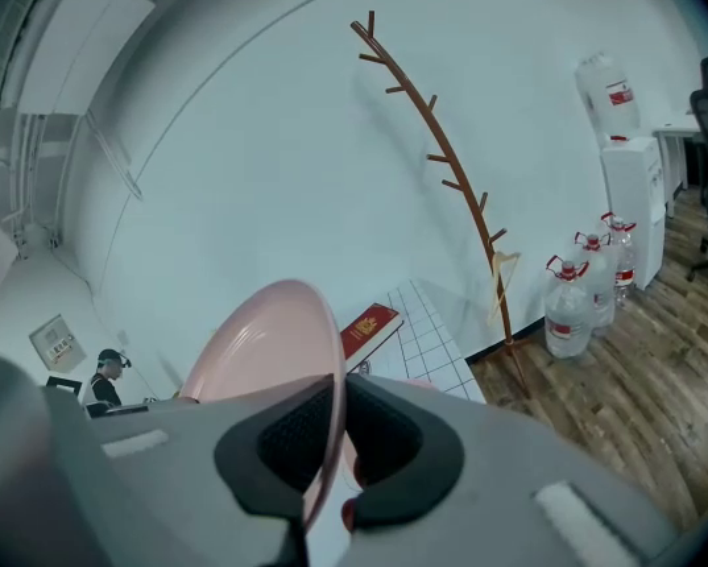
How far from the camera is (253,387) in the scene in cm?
16.4

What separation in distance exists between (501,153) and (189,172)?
1446 mm

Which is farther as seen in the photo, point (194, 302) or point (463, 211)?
point (194, 302)

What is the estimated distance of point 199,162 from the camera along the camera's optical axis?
0.703 meters

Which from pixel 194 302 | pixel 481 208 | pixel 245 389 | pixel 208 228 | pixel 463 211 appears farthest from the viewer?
pixel 194 302

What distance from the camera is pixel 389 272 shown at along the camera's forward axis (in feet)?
2.904

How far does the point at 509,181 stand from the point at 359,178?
2.131ft

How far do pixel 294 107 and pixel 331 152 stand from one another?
25.2 centimetres

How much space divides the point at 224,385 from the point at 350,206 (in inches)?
29.39

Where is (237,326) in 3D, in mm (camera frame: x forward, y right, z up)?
(201, -130, -49)

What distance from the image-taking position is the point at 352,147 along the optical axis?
678 mm

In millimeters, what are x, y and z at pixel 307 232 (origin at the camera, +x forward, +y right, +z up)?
(832, -200, 221)

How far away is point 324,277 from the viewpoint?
3.000 ft

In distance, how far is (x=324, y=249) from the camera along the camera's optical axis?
0.860m

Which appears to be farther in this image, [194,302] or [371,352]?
[194,302]

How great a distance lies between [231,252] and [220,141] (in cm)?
53.8

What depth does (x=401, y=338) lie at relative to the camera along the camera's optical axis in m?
0.613

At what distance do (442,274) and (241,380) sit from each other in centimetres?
88.1

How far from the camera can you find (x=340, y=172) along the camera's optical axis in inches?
28.43

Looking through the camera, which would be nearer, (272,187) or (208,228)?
(272,187)

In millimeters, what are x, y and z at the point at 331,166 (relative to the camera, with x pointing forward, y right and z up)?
(714, -86, 465)

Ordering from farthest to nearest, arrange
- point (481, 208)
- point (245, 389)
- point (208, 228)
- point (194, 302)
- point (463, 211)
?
point (194, 302)
point (208, 228)
point (463, 211)
point (481, 208)
point (245, 389)

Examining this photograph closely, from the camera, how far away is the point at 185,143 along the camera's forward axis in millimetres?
657
